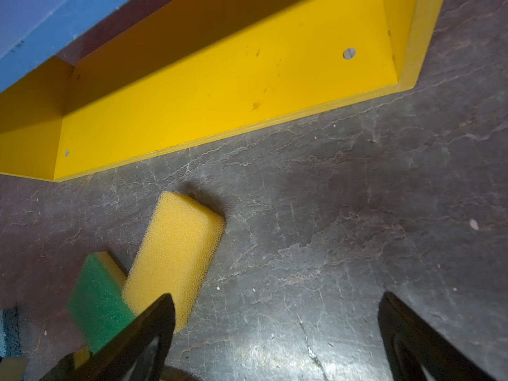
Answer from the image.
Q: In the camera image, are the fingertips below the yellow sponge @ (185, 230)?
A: Yes.
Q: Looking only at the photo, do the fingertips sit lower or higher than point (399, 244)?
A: In the photo, the fingertips appear lower than point (399, 244).
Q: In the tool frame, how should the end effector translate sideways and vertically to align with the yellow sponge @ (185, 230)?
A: The alignment correction needed for the yellow sponge @ (185, 230) in gripper coordinates is 3.2 inches left and 1.3 inches down.
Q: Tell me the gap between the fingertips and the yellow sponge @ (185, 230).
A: My estimate: 5.2 inches.
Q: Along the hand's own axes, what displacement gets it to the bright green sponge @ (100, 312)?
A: Should be 7.5 inches left, 5.2 inches down and 3.4 inches forward.
